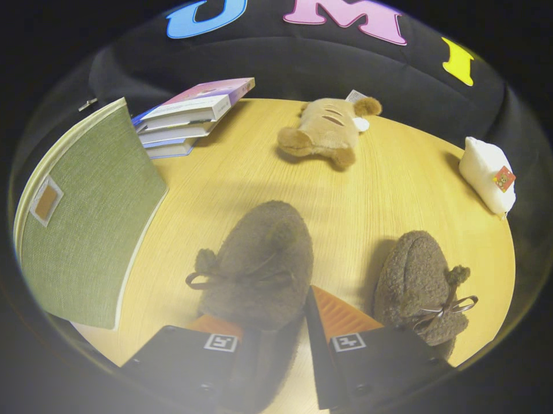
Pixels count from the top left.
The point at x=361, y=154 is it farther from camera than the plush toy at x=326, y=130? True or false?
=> true
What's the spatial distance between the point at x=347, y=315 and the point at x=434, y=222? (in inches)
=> about 8.8 inches
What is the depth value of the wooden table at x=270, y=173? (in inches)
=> about 10.6 inches
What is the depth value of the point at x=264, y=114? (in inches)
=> about 15.5 inches
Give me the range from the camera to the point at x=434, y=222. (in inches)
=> about 7.9 inches
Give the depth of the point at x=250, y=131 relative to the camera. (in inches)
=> about 13.7 inches
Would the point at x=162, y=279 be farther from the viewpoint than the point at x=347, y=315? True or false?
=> true
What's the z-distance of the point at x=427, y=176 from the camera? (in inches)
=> about 10.1 inches
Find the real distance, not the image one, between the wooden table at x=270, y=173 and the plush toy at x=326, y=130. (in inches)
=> about 4.3 inches
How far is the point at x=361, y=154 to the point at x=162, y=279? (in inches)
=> about 14.2 inches
